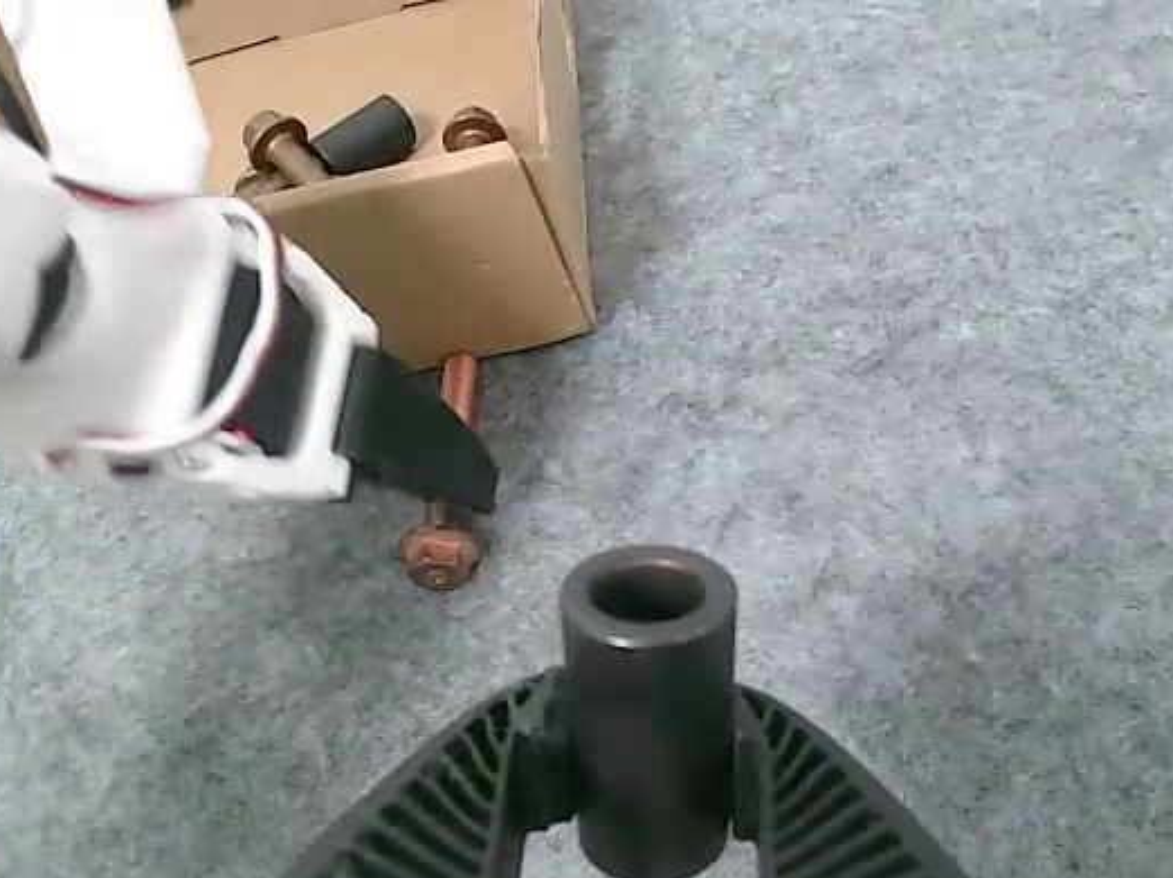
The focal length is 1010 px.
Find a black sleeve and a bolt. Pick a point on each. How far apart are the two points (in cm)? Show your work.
Black sleeve: pixel (650, 672), depth ≈ 11.1 cm
Bolt: pixel (443, 517), depth ≈ 26.2 cm
Gap across the image ≈ 6.5 cm
Depth gap = 26.2 - 11.1 = 15.1 cm
Distance = √(gap across the image² + depth gap²) = √(6.5² + 15.1²) = 16.4 cm
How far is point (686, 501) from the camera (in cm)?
26.6
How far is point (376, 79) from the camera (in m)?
0.376
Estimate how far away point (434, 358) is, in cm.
29.7
